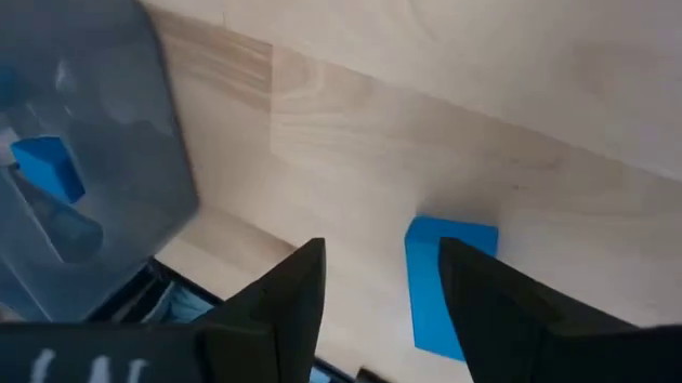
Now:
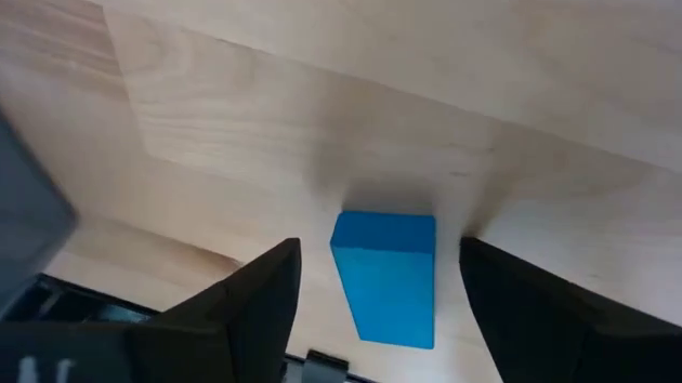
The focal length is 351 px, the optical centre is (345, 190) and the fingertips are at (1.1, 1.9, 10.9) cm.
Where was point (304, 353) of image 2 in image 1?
[355, 372]
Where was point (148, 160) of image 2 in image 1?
[270, 158]
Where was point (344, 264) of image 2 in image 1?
[413, 267]
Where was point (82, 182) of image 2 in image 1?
[214, 174]
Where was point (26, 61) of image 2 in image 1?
[210, 80]
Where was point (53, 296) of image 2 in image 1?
[152, 281]
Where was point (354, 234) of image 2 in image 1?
[423, 238]
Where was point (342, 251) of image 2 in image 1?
[412, 255]
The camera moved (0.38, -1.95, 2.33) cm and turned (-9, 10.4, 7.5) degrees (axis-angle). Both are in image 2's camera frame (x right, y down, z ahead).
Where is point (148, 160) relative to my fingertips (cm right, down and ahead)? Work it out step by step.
In image 1: (270, 158)
Lens distortion: small
With the camera's turn undone = (270, 158) rotated by (9, -10.4, -7.5) degrees = (189, 113)
Parallax in y = 113 - 160 = -47 px
Pixels from centre = 113 - 190 = -77 px
Depth = (focal length · move down - pixels from centre · move ahead) / parallax = (351 · (-1.95) - (-77) · 2.33) / (-47) = (-684.45 - (-179.41)) / (-47) = -505.04 / (-47) = 10.7 cm
Right of the camera = (x - centre x) · depth / focal length = (148 - 345) · 10.7 / 351 = -6.0 cm
Down from the camera = (y - centre y) · depth / focal length = (160 - 190) · 10.7 / 351 = -0.9 cm
Offset = (right, down, depth) - fingertips = (-6.0, -0.9, 10.7) - (1.1, 1.9, 10.9) = (-7.1, -2.8, -0.2) cm
Would closing now pinch that exact spot? no
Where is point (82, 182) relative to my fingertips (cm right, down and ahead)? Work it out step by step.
In image 1: (214, 174)
Lens distortion: small
With the camera's turn undone = (214, 174) rotated by (9, -10.4, -7.5) degrees = (127, 138)
Parallax in x = 127 - 82 = 45 px
Pixels from centre = 127 - 345 = -218 px
Depth = (focal length · move right - pixels from centre · move ahead) / parallax = (351 · 0.38 - (-218) · 2.33) / 45 = (133.38 - (-507.94)) / 45 = 641.32 / 45 = 14.3 cm
Right of the camera ≈ -10.9 cm
Down from the camera ≈ -0.3 cm
Offset = (right, down, depth) - fingertips = (-10.9, -0.3, 14.3) - (1.1, 1.9, 10.9) = (-12.0, -2.2, 3.4) cm
Would closing now pinch that exact spot? no
